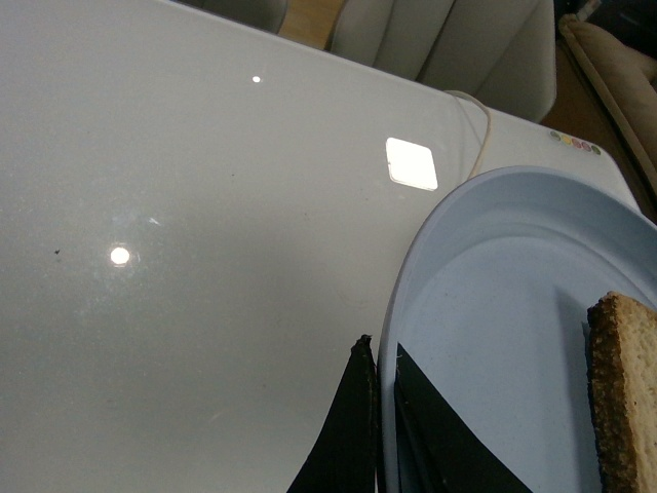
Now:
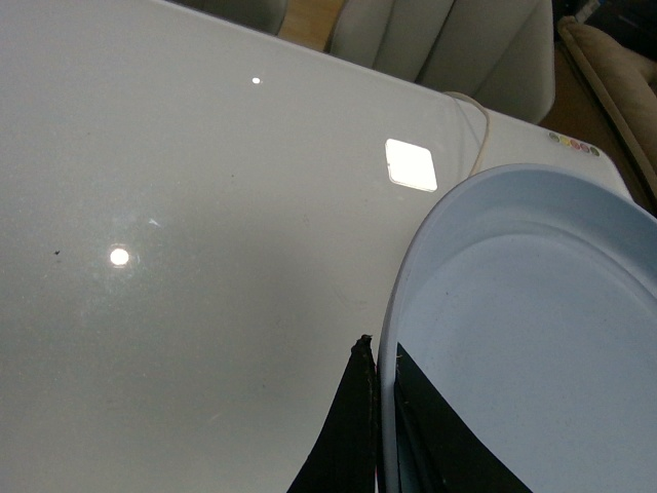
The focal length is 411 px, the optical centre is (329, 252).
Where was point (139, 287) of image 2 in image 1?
[139, 286]
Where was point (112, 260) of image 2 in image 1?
[112, 259]
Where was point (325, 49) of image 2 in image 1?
[326, 48]
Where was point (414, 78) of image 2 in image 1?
[415, 77]
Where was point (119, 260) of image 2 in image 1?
[119, 259]
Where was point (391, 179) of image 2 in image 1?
[392, 178]
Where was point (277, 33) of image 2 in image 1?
[278, 31]
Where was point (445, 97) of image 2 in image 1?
[446, 95]
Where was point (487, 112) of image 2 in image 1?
[488, 111]
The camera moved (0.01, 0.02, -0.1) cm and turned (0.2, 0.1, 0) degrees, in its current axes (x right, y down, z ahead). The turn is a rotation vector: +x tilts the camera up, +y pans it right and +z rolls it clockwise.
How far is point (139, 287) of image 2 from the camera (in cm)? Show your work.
In image 1: (139, 286)
Lens distortion: small
With the camera's turn undone = (139, 286) rotated by (-0.2, -0.1, 0) degrees = (138, 287)
Disparity in x = 138 - 139 = -1 px, too small to triangulate
Depth ~ 33.9 cm
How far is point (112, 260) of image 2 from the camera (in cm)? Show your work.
In image 1: (112, 259)
Lens distortion: small
With the camera's turn undone = (112, 259) rotated by (-0.2, -0.1, 0) degrees = (111, 260)
Disparity in x = 111 - 112 = -1 px, too small to triangulate
Depth ~ 34.1 cm
